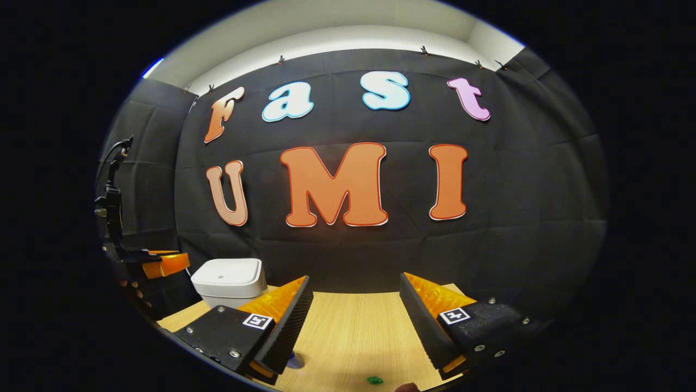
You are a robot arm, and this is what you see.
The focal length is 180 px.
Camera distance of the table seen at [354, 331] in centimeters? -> Looks like 38.4 centimeters.
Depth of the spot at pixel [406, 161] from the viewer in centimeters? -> 55.9 centimeters.
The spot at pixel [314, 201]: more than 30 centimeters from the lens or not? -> Yes
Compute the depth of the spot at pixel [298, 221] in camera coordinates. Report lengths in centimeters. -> The spot at pixel [298, 221] sits about 58.4 centimeters away.
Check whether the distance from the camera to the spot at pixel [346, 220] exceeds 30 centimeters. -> Yes
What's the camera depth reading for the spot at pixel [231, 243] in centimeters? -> That's 63.6 centimeters.
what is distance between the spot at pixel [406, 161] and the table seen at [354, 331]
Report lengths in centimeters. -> Close to 65.1 centimeters.
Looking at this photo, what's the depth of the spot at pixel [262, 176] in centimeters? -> Around 57.7 centimeters.
